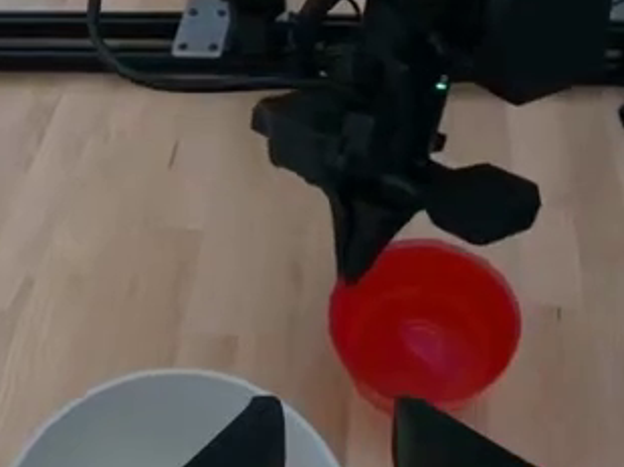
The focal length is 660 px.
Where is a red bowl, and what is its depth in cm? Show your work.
Location: (427, 322)
Edges: (353, 378), (497, 273)
Size in pixels = √((497 − 353)² + (378 − 273)²) = 178 px
Physical size ≈ 11.4 cm
Distance from the camera = focal length × physical size ÷ size in pixels = 660 × 11.4 ÷ 178 = 42.3 cm
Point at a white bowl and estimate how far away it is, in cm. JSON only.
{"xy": [104, 457], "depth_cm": 31.1}
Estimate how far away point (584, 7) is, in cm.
27.5
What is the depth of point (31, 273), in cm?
53.4
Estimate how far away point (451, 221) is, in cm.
34.1
